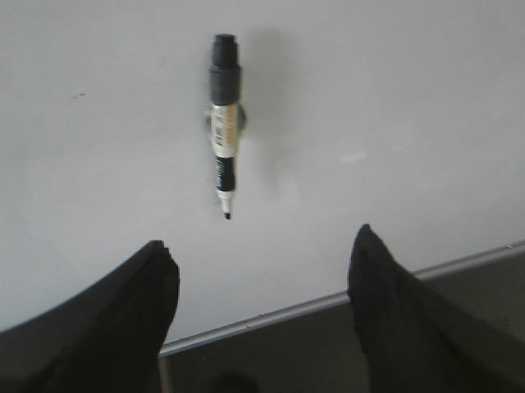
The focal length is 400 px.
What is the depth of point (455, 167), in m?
0.346
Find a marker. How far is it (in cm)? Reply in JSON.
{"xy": [225, 71], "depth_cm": 24.8}
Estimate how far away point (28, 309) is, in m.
0.368
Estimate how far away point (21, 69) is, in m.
0.253
